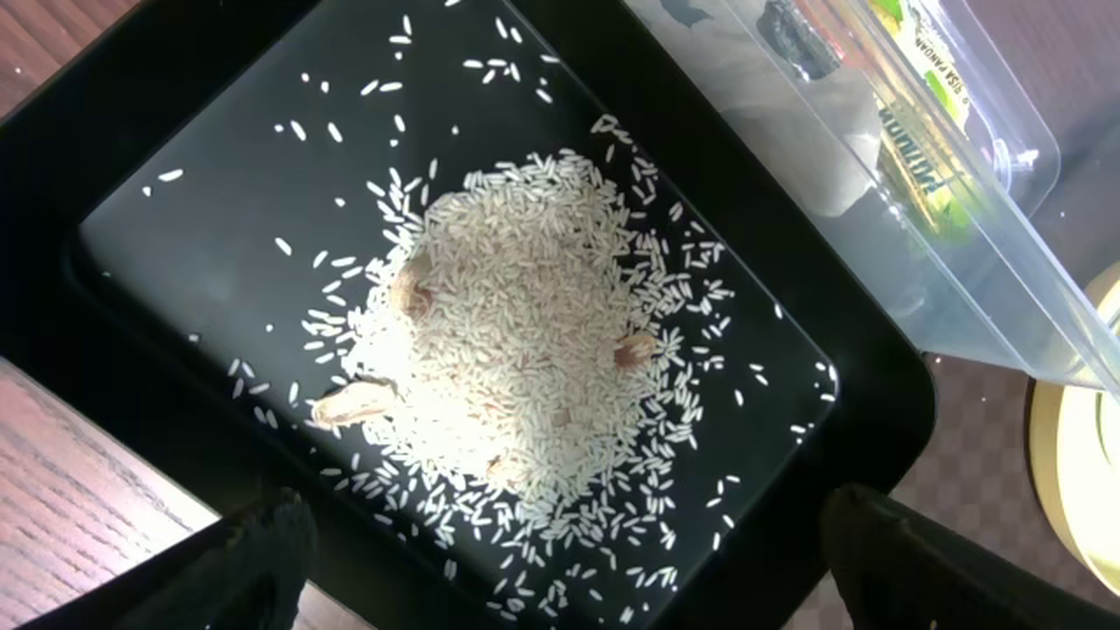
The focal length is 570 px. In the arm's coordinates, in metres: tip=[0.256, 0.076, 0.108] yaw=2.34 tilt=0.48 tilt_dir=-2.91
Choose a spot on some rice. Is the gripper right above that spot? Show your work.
Rice: pixel (517, 342)
Going straight down, the gripper lands at: (480, 395)
Gap right in the image ≈ 0.012 m
Gap up in the image ≈ 0.019 m
Image right, in the arm's axes = (cos(yaw), sin(yaw)) = (cos(2.34), sin(2.34)) = (-0.696, 0.718)
Image up, in the arm's axes = (-sin(yaw), cos(yaw)) = (-0.718, -0.696)
Move = gap right × image right + gap up × image up = 0.012 × (-0.696, 0.718) + 0.019 × (-0.718, -0.696) = (-0.022, -0.005) m
New position = tip + move = (0.256, 0.076) + (-0.022, -0.005) = (0.234, 0.071) m
Length of the move = √((-0.022)² + (-0.005)²) = 0.023 m
Lined up (within 0.02 m)? 0.023 ≥ 0.02, so no
